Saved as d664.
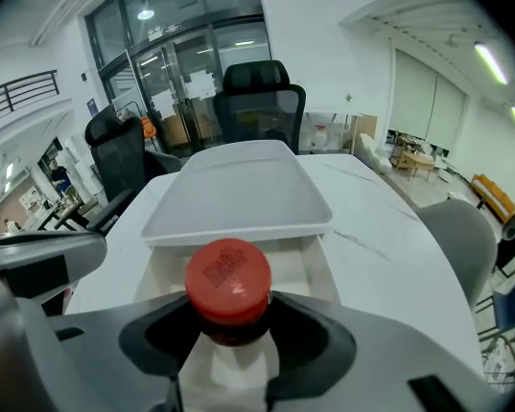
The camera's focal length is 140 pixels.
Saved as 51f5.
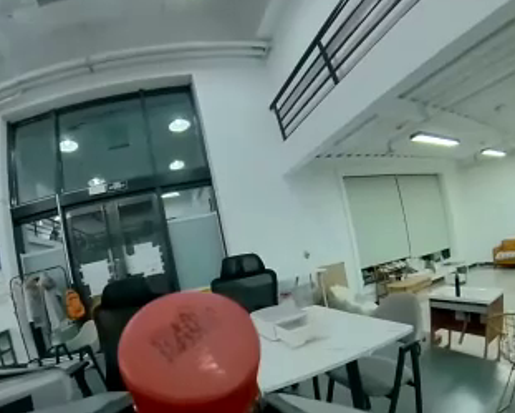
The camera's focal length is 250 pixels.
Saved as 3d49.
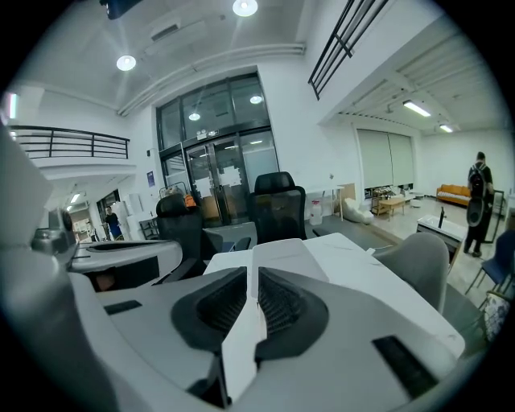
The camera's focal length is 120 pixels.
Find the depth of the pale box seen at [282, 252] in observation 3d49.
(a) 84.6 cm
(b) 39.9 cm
(b) 39.9 cm
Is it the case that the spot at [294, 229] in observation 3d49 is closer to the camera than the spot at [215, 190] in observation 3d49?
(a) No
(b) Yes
(b) Yes
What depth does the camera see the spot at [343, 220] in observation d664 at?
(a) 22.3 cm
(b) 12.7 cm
(a) 22.3 cm
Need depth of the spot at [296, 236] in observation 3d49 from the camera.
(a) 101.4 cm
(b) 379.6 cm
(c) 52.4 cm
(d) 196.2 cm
(a) 101.4 cm
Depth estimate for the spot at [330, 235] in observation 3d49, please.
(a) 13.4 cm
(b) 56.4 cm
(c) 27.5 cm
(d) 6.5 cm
(b) 56.4 cm
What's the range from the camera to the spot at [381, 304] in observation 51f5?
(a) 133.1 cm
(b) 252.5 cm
(a) 133.1 cm
